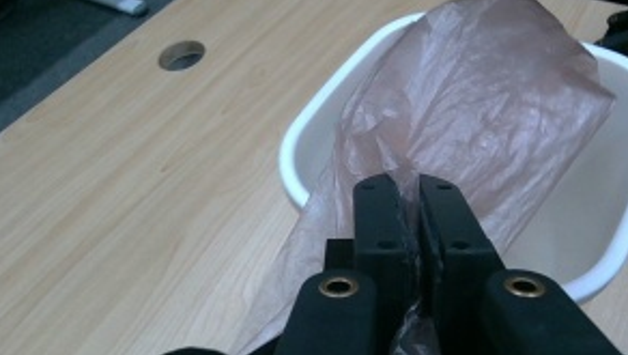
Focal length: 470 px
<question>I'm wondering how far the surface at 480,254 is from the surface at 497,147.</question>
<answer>A straight line from the surface at 497,147 to the surface at 480,254 would be 6.8 cm long.</answer>
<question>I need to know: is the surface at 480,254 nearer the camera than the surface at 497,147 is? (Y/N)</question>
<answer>Y</answer>
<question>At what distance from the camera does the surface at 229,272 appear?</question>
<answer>Relative to the camera, the surface at 229,272 sits at a depth of 33.3 cm.</answer>
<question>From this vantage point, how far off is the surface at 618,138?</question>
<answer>From the lens, the surface at 618,138 is about 18.1 cm away.</answer>
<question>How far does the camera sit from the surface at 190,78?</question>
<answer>In this image, the depth of the surface at 190,78 is roughly 48.1 cm.</answer>
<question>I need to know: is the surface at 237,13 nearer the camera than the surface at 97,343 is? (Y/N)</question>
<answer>N</answer>
